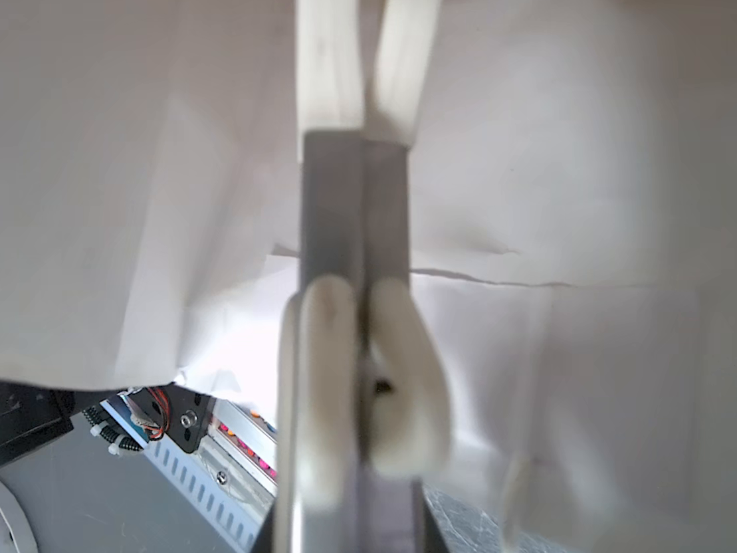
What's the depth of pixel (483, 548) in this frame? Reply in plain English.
As far as I can tell, pixel (483, 548) is 265 mm from the camera.
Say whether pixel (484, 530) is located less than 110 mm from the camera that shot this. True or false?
false
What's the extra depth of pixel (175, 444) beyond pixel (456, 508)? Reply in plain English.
Behind pixel (456, 508), at a greater camera distance, sits pixel (175, 444), by 111 mm.
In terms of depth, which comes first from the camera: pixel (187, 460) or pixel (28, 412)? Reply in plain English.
In the comparison between pixel (187, 460) and pixel (28, 412), the closer to the camera is pixel (28, 412).
